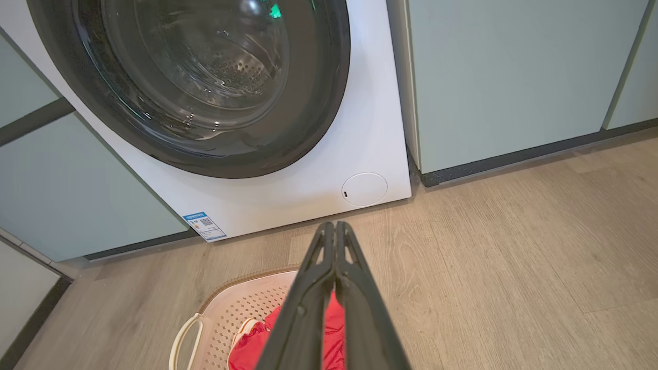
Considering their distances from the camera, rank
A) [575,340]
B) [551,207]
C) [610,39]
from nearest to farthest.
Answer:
1. [575,340]
2. [610,39]
3. [551,207]

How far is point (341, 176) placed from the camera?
62.4cm

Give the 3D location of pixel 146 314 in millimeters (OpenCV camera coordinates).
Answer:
(-497, 353, 703)

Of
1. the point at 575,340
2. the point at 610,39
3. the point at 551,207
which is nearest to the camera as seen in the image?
the point at 575,340

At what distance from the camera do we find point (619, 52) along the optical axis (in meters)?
0.478

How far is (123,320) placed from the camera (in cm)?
71.1

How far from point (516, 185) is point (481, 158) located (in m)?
0.126

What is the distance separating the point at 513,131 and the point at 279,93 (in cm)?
51.8

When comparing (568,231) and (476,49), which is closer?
(476,49)

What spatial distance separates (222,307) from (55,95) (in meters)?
0.517

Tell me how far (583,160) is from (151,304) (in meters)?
1.214

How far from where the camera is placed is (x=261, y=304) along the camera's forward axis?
0.514 metres

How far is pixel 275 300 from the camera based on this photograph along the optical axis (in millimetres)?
515

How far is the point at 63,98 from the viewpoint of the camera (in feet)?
1.604

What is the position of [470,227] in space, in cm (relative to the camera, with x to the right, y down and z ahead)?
(32.4, 9.7, 59.9)

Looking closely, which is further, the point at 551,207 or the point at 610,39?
the point at 551,207

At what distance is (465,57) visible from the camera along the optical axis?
0.472m

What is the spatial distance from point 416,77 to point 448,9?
0.115 m

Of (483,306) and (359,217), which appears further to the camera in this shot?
(359,217)

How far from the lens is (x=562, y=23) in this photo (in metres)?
0.440

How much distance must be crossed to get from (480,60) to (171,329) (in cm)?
90.3

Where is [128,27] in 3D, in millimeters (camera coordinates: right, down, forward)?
(-329, -259, 419)

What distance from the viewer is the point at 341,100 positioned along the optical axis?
0.458 meters
